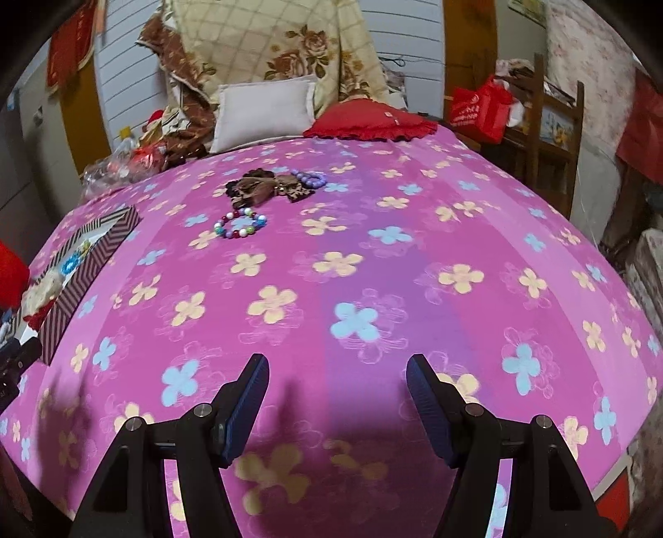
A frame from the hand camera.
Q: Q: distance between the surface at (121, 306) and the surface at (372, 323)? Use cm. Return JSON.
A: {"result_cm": 27.8}
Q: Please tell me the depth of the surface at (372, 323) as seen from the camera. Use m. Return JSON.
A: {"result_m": 0.192}
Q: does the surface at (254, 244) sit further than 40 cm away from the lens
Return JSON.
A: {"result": false}
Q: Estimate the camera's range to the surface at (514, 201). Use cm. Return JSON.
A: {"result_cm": 34.1}
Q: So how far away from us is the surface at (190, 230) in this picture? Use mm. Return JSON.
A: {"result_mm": 318}
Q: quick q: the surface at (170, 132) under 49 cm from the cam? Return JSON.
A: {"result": false}
